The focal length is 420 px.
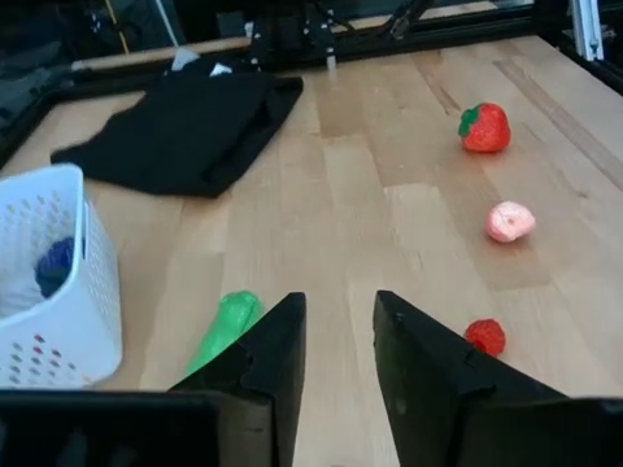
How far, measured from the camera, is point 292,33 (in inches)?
23.02

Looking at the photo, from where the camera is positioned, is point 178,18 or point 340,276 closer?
point 340,276

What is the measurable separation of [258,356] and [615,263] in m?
0.314

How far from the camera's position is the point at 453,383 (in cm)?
6.3

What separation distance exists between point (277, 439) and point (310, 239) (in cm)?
28.5

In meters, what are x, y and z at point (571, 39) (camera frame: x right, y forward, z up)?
(0.344, 0.559, 0.256)

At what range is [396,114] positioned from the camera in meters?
0.479

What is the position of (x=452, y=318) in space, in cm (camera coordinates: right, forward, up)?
(9.2, 27.5, -5.6)

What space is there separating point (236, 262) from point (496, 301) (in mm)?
192

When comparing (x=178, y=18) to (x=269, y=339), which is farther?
(x=178, y=18)

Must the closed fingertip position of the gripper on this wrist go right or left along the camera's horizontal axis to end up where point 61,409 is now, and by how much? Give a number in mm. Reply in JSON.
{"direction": "left", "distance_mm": 29}

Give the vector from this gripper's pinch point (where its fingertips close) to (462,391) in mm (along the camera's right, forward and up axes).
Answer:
(14, -49, -2)

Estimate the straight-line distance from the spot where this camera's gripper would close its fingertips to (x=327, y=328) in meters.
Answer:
0.175

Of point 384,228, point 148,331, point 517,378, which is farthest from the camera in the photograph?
point 384,228

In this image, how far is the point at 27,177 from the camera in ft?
0.990

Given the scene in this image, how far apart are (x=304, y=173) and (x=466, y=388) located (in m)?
0.364

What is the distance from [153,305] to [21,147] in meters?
0.366

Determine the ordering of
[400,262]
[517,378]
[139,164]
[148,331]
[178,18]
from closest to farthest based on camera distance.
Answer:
[517,378]
[148,331]
[400,262]
[139,164]
[178,18]

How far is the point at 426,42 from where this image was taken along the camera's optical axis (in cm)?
60.0

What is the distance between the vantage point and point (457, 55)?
0.580m

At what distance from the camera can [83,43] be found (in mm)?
2040

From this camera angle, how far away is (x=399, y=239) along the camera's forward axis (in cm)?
33.3

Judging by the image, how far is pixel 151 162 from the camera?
43.1cm

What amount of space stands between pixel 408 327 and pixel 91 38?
2.437 metres

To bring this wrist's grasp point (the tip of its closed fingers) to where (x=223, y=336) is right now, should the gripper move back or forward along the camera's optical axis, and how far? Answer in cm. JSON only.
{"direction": "forward", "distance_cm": 14.1}

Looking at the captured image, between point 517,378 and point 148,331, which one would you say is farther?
point 148,331

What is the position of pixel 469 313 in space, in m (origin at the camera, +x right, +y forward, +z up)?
(0.104, 0.277, -0.052)
